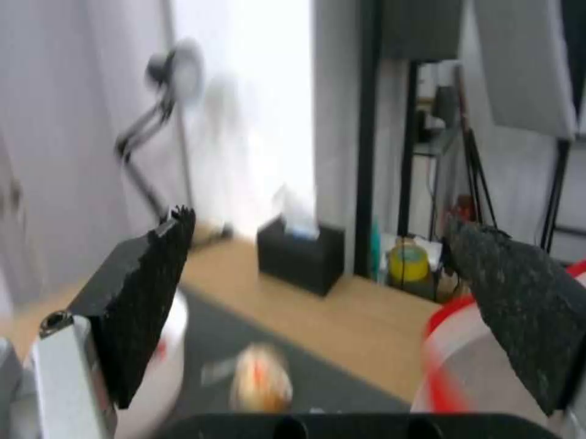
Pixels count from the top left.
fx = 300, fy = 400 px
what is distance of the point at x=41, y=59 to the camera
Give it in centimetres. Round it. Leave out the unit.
99
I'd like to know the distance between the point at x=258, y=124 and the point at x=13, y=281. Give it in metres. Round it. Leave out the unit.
0.87
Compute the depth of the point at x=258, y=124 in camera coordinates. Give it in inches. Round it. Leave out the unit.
34
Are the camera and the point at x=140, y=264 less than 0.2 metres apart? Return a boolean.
true
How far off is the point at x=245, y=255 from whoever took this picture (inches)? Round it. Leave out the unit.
36
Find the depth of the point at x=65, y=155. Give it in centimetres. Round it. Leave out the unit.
108
